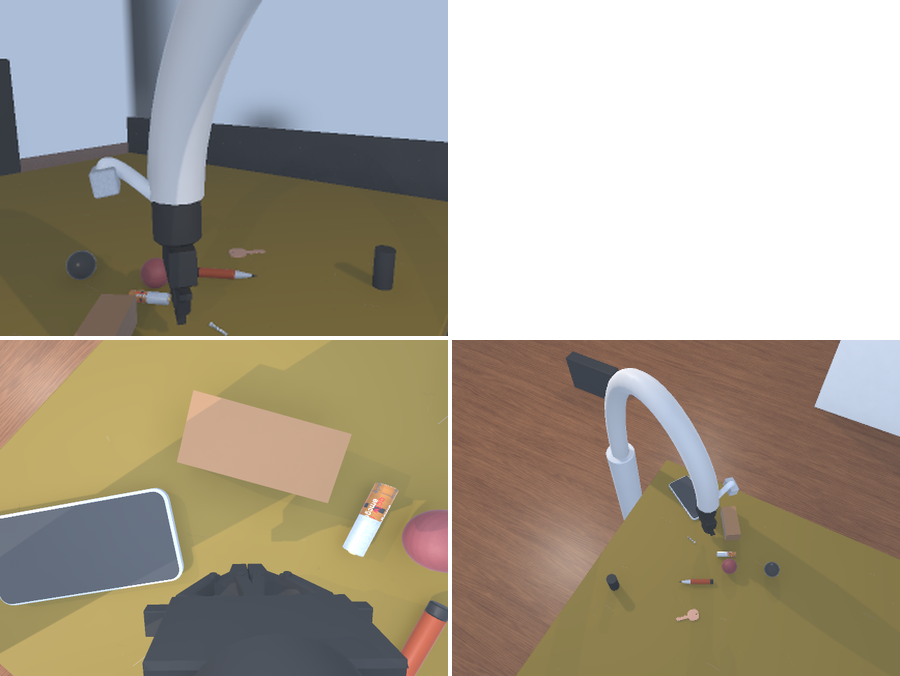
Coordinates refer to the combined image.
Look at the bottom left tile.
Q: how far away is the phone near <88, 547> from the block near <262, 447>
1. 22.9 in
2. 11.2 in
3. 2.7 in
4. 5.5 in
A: 4. 5.5 in
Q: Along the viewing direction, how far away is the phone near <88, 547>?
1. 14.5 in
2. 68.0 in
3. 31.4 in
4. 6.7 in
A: 4. 6.7 in
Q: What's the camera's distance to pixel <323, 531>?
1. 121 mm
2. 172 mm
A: 2. 172 mm
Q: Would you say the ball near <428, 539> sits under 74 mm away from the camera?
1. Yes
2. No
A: 2. No
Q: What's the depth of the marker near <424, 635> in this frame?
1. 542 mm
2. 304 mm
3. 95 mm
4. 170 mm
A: 4. 170 mm
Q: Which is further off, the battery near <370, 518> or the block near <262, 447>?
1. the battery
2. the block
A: 1. the battery
